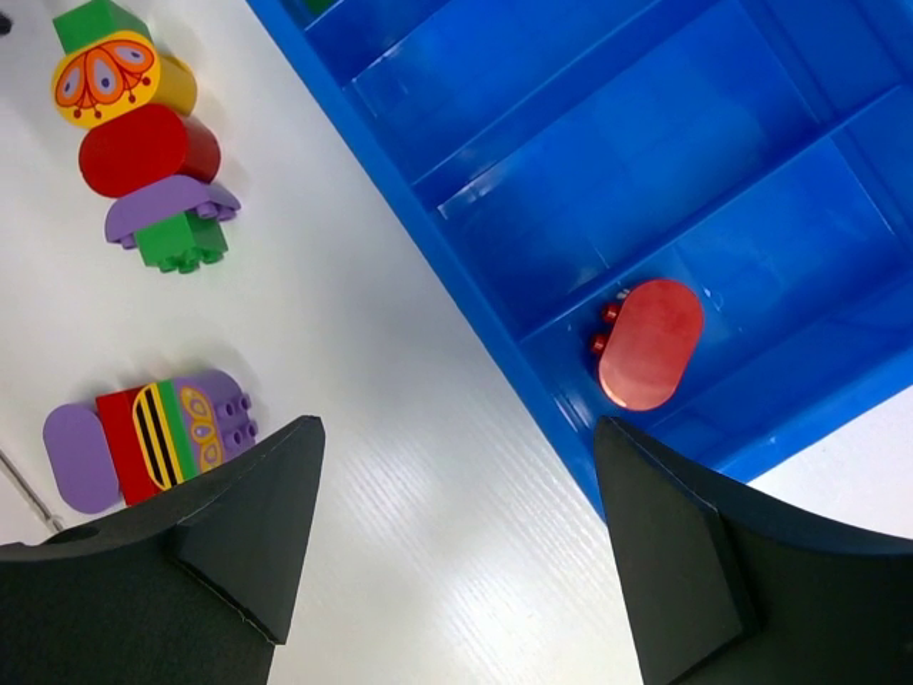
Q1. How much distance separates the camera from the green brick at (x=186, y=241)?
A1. 288 mm

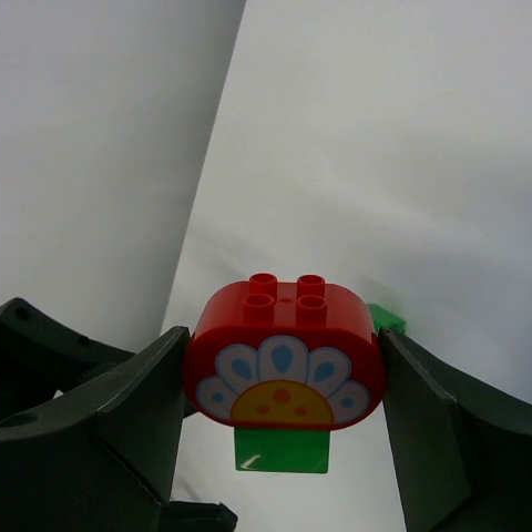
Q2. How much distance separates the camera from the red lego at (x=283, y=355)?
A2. 126 mm

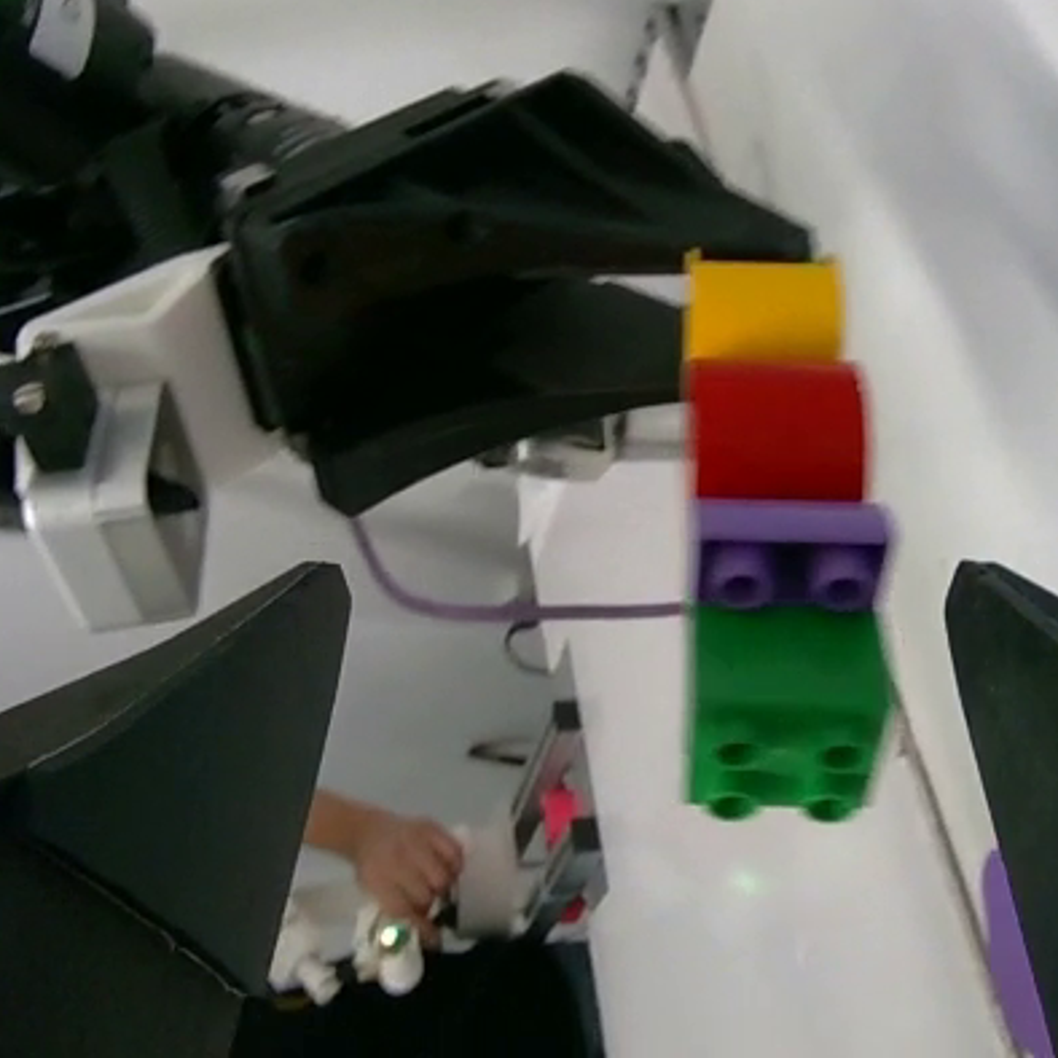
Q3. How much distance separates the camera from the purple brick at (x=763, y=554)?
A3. 175 mm

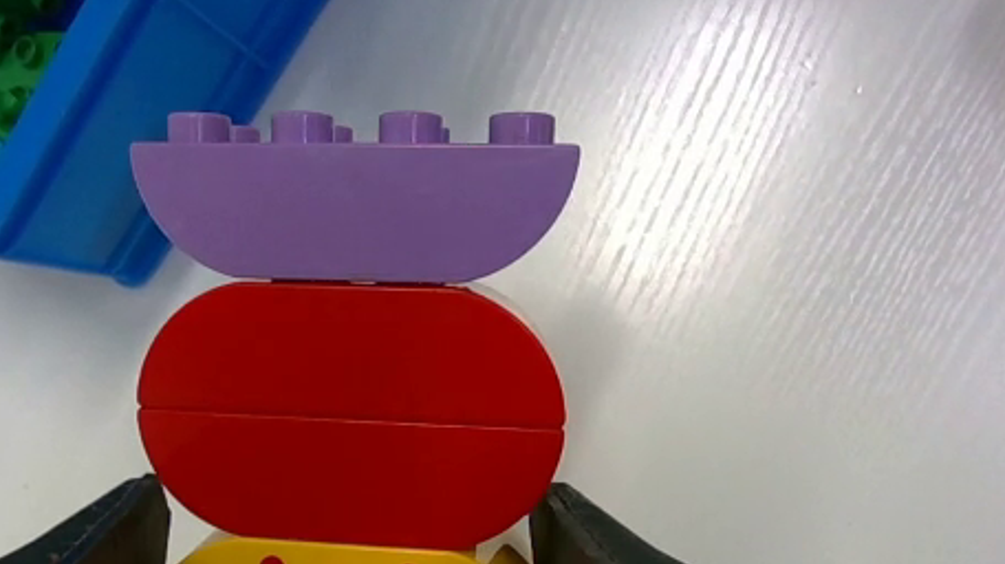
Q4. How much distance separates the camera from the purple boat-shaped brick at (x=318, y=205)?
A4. 117 mm

